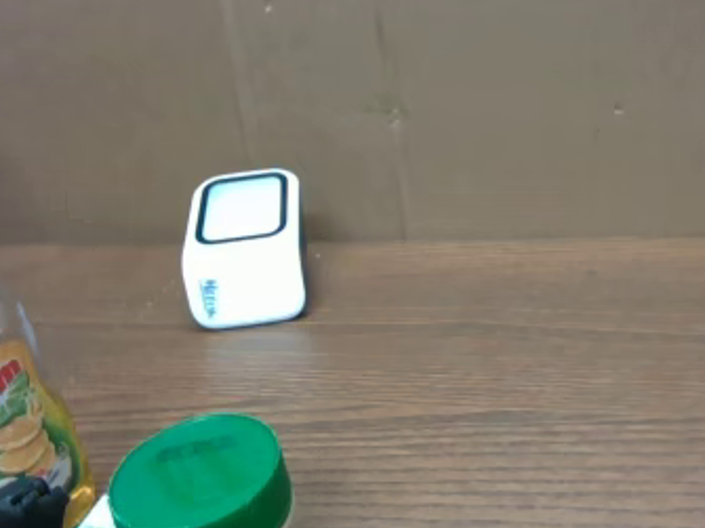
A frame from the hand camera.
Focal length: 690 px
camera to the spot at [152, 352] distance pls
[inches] 20.9
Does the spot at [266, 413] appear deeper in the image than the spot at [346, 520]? yes
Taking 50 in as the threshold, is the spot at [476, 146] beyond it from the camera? no
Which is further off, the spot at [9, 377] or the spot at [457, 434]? spot at [457, 434]
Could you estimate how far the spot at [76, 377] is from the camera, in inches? 20.2
